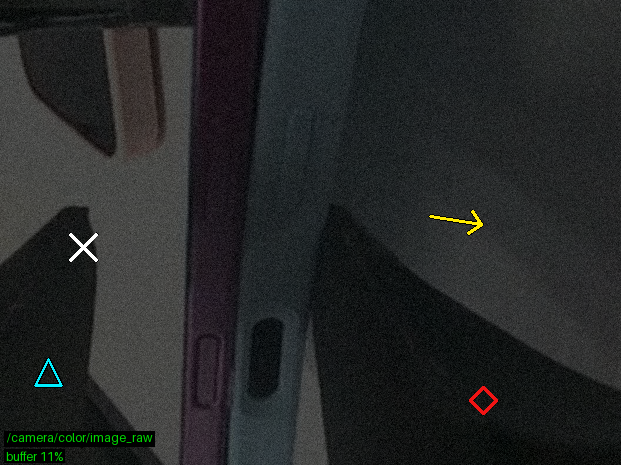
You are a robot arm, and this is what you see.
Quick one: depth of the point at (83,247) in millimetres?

133

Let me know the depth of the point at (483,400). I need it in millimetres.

77

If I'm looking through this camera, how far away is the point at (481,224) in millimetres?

155

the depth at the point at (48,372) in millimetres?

107

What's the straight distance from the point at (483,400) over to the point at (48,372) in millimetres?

54

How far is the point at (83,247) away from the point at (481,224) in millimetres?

65

